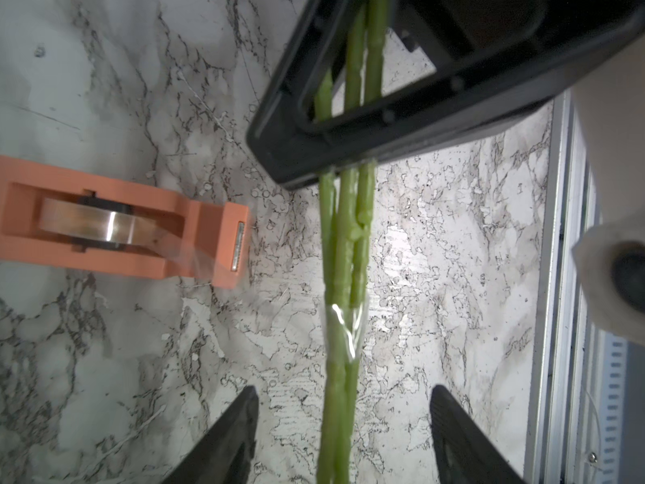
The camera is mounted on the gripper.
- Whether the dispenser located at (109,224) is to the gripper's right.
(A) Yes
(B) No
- B
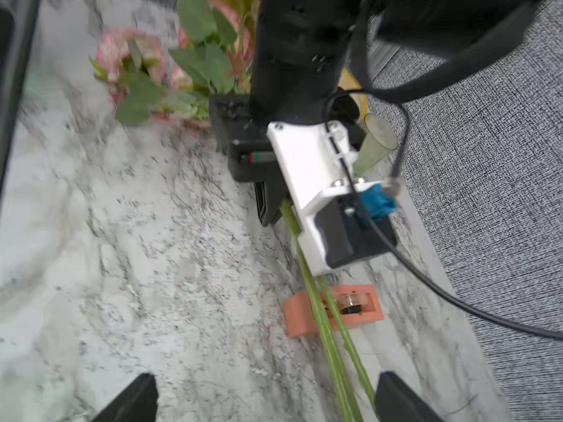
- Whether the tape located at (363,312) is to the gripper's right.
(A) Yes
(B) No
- A
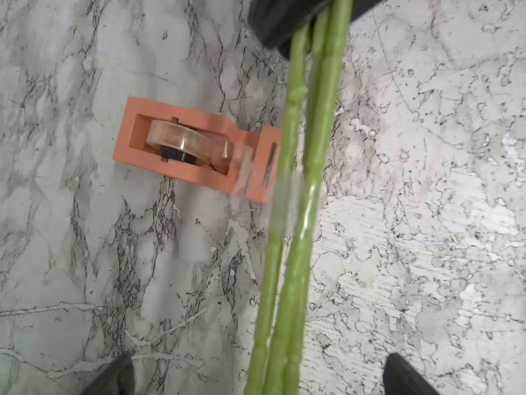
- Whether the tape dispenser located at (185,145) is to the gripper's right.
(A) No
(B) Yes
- A
